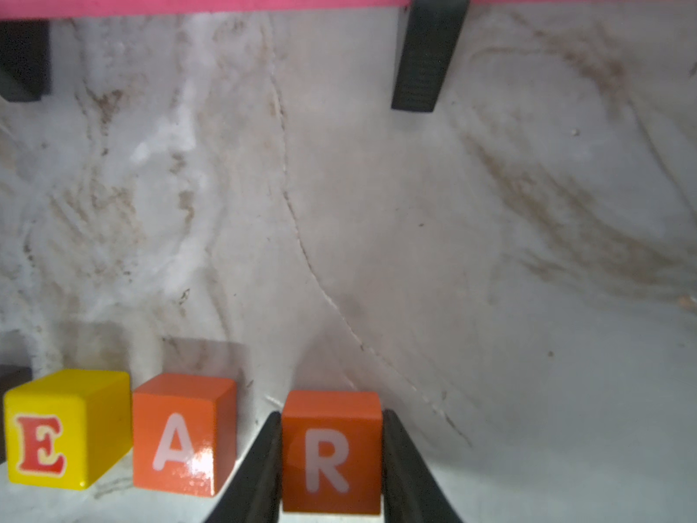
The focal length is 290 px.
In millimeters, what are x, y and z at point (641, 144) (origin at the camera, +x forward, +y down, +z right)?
(92, -32, 87)

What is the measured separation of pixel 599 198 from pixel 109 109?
0.550ft

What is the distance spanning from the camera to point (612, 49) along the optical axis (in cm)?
9.1

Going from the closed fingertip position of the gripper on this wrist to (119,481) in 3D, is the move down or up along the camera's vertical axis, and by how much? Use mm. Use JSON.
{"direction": "down", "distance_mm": 30}

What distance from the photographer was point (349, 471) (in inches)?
3.29

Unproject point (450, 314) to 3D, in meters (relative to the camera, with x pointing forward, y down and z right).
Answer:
(0.098, 0.016, 0.033)

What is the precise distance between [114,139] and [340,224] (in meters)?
0.089

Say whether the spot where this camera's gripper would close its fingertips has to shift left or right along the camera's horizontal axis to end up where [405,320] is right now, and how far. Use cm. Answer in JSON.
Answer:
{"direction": "right", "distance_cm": 2.3}

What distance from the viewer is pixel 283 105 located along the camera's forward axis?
0.098 m

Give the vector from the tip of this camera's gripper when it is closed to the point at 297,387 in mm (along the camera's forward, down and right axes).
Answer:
(7, -9, -14)

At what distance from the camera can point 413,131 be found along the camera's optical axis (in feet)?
0.315

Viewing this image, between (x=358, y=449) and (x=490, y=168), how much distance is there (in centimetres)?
8.8

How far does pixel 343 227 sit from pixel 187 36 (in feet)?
0.273

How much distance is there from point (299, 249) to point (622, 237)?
0.100 m

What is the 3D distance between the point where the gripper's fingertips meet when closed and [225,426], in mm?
36

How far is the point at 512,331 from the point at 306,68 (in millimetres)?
105

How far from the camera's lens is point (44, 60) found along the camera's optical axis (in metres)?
0.101

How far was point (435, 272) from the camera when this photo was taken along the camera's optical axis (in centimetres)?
9.8

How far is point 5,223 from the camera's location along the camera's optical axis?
0.108 m

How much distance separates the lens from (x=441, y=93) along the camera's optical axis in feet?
0.310

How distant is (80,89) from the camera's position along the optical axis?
0.103m

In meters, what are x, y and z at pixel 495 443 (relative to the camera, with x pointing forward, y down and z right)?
(0.099, 0.055, 0.048)
